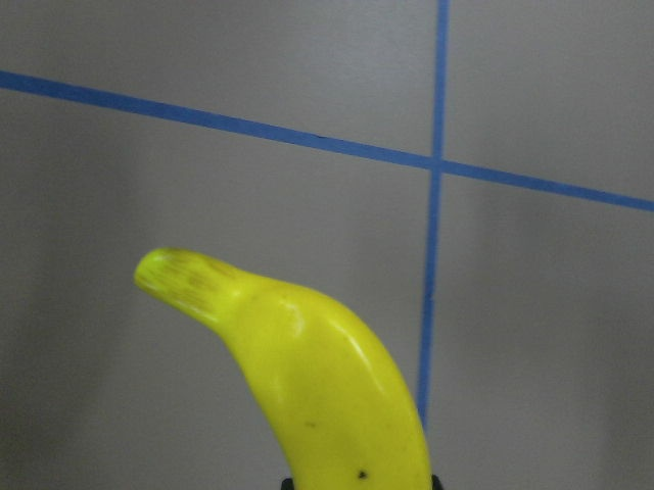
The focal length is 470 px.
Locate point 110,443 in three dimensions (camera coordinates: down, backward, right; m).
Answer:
(0.122, -0.293, -0.134)

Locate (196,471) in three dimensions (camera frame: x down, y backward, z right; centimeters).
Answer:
(14.6, -30.9, -8.5)

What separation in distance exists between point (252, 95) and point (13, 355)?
220 mm

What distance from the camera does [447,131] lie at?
0.374 metres

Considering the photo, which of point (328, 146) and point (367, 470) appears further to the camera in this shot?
point (328, 146)

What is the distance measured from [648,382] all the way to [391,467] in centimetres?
43.2

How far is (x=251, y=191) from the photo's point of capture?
0.324m

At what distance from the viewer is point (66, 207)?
0.944ft

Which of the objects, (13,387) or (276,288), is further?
(13,387)

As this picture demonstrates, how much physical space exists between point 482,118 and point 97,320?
0.320m

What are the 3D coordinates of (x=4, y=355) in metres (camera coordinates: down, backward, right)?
(0.064, -0.276, -0.189)

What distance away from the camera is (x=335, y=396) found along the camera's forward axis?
0.403ft

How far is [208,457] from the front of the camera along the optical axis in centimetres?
31.2

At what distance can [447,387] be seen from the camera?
1.215ft

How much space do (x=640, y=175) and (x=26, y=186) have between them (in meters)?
0.498

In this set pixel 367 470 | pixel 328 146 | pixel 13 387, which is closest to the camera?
pixel 367 470

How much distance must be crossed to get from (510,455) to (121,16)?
0.432 m

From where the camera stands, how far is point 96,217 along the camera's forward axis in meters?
0.293

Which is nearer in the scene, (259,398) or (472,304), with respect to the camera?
(259,398)

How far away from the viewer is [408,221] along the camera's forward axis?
1.188ft

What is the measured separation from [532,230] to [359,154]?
0.167 metres

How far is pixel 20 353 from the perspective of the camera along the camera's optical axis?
27.9 centimetres

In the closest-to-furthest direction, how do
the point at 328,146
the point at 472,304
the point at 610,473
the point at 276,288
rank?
the point at 276,288, the point at 328,146, the point at 472,304, the point at 610,473
